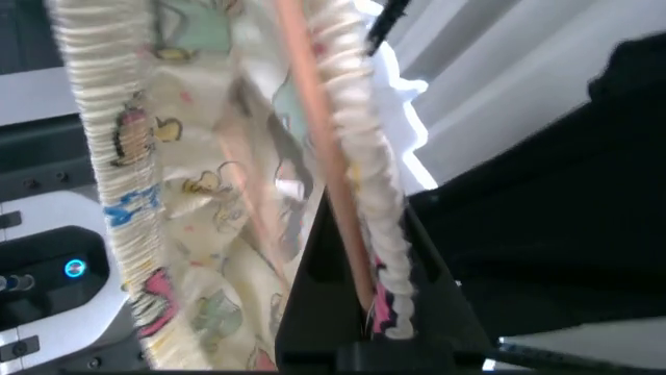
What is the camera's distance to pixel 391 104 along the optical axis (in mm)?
1309

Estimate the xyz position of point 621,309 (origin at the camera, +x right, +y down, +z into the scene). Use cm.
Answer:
(24.0, 10.2, 27.4)

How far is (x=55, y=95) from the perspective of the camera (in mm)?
305

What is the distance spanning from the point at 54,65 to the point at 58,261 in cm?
18.3

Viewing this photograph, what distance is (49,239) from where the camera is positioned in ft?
0.96

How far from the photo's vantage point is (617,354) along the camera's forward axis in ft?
1.45

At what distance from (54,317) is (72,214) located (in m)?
0.09

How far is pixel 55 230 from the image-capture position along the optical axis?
0.29 m

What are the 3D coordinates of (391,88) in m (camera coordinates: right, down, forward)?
(0.242, -0.396, 1.349)

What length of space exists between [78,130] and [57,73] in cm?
5.7

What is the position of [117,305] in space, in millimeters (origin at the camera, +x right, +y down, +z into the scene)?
(-183, 102, 284)

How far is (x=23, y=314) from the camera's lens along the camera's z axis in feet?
0.91

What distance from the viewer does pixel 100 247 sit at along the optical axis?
298mm

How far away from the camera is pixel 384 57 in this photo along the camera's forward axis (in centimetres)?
133.6

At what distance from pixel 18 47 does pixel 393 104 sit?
1.15 metres

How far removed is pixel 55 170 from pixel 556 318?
0.49 meters

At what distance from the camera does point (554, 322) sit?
1.037ft
